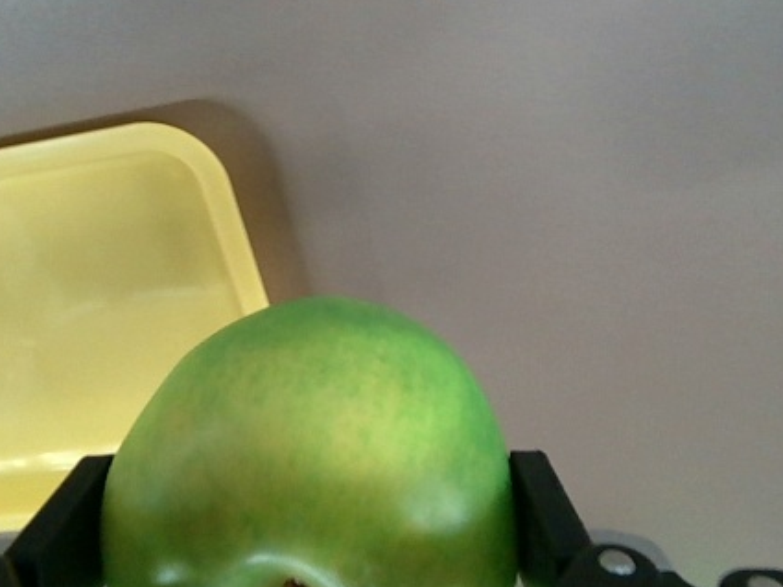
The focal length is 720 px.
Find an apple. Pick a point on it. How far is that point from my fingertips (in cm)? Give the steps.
Where the fingertips would meet: pixel (314, 472), depth: about 16.4 cm
Apple: pixel (310, 495), depth: about 11.4 cm
Forward = object depth - fingertip depth = 11.4 - 16.4 = -5.0 cm
Right of the fingertips: about 0.3 cm
Down from the fingertips: about -1.4 cm
Distance = sqrt(forward^2 + right^2 + down^2) = sqrt((-5.0)^2 + 0.3^2 + (-1.4)^2) = 5.2 cm
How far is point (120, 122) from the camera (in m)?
0.365
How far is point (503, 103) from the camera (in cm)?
34.8
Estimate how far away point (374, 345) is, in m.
0.133
